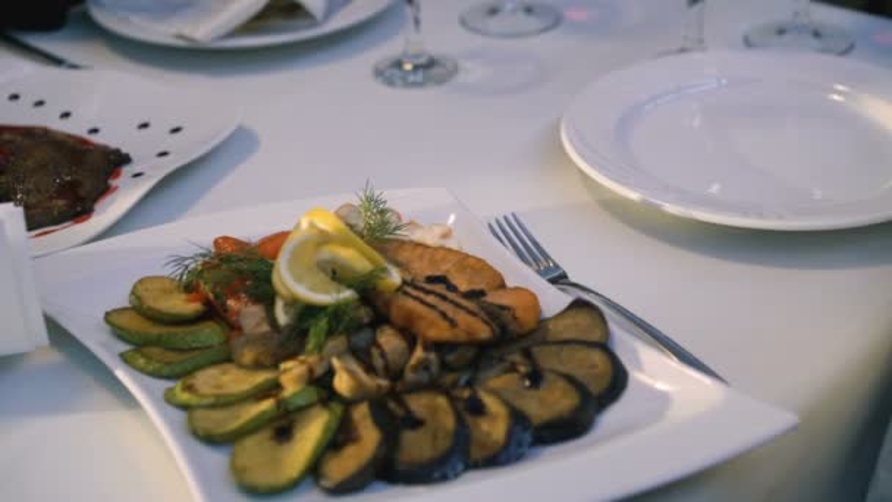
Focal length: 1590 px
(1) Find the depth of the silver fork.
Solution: roughly 32.5 in
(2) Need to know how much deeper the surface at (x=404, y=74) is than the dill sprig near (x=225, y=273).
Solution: roughly 13.5 in
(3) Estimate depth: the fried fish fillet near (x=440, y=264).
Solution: roughly 31.3 in
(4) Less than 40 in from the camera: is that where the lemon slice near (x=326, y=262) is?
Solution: yes
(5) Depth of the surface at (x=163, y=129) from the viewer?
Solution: roughly 40.0 in
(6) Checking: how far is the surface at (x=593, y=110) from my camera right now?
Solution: roughly 38.2 in
